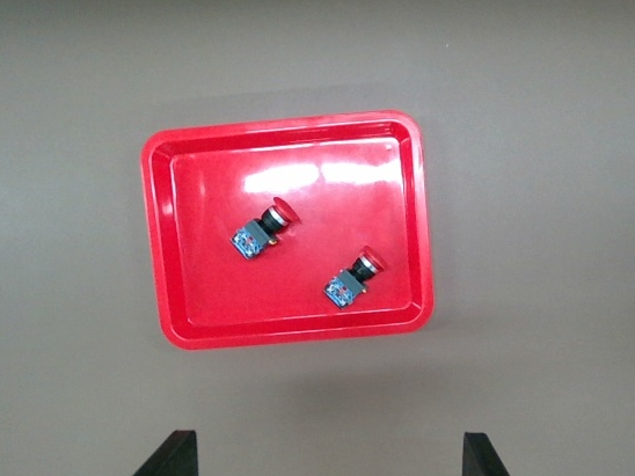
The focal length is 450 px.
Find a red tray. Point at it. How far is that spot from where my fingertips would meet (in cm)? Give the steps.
Where the fingertips would meet: pixel (332, 441), depth ≈ 16.4 cm
Red tray: pixel (348, 170), depth ≈ 55.0 cm
Forward = object depth − fingertip depth = 55.0 − 16.4 = 38.6 cm
Right of the fingertips ≈ -0.5 cm
Down from the fingertips ≈ -18.5 cm
Straight-line distance = √(forward² + right² + down²) = √(38.6² + (-0.5)² + (-18.5)²) = 42.8 cm
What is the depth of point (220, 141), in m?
0.529
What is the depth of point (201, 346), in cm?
54.2
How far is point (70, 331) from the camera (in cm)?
57.0
